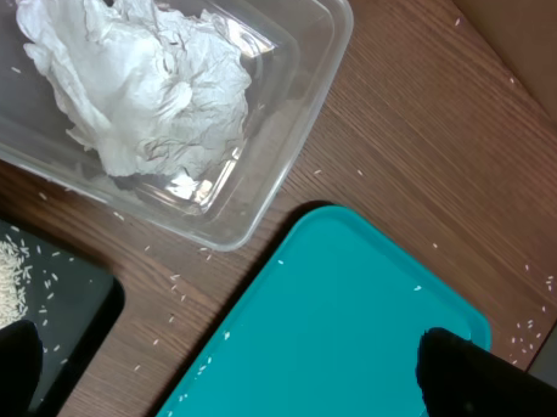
**Question:** How far ahead of the fingertips, in the direction they point, is the black tray at column 85, row 304, in cm? No need to be exact.
**Answer:** 20

**Question:** State whether the black tray at column 85, row 304 appears left or right of the gripper.
**Answer:** left

